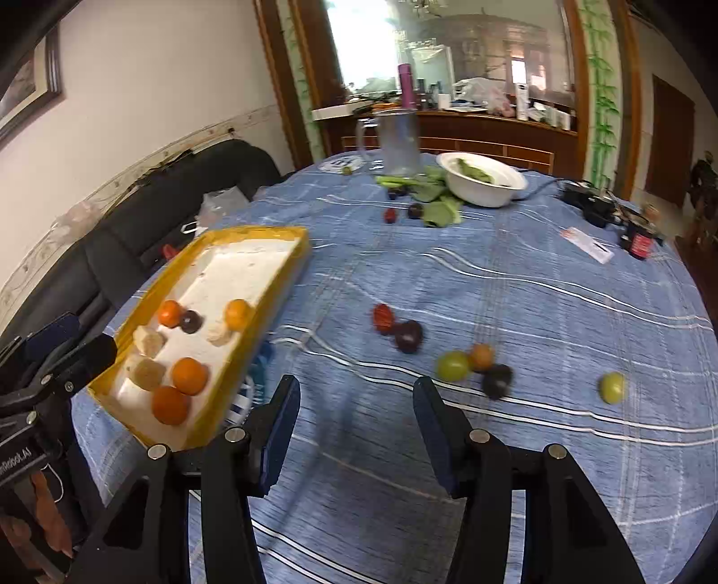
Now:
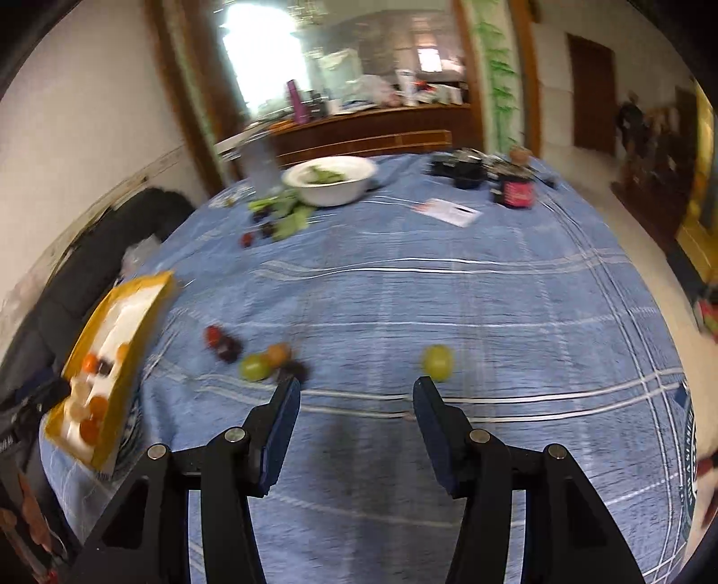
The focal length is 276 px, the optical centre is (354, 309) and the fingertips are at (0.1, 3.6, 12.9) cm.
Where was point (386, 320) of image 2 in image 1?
[566, 340]
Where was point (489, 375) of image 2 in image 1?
[637, 404]
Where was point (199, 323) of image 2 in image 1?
[358, 297]
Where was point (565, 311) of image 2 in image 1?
[675, 362]
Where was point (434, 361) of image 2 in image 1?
[613, 386]
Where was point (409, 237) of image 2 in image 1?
[566, 262]
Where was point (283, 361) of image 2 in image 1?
[486, 364]
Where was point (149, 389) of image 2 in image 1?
[298, 368]
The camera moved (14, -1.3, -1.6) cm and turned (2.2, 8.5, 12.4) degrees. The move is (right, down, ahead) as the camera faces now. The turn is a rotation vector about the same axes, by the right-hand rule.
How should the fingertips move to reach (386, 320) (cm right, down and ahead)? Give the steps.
Match in image 1: (566, 340)
Lens distortion: too large to triangulate
Depth by eye ≈ 24.1 cm
Right of the camera = (x − centre x) × depth ÷ focal length = (386 − 354) × 24.1 ÷ 276 = 2.8 cm
Down from the camera = (y − centre y) × depth ÷ focal length = (320 − 309) × 24.1 ÷ 276 = 1.0 cm
Offset = (right, down, depth) − fingertips = (2.8, 1.0, 24.1) − (0.1, 3.6, 12.9) = (2.7, -2.6, 11.2) cm
Between the fingers? no
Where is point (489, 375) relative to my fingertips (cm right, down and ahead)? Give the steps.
Match in image 1: (637, 404)
Lens distortion: too large to triangulate
Depth by eye ≈ 18.1 cm
Right of the camera ≈ 9.9 cm
Down from the camera ≈ 4.8 cm
Offset = (right, down, depth) − fingertips = (9.9, 4.8, 18.1) − (0.1, 3.6, 12.9) = (9.8, 1.2, 5.2) cm
Between the fingers? no
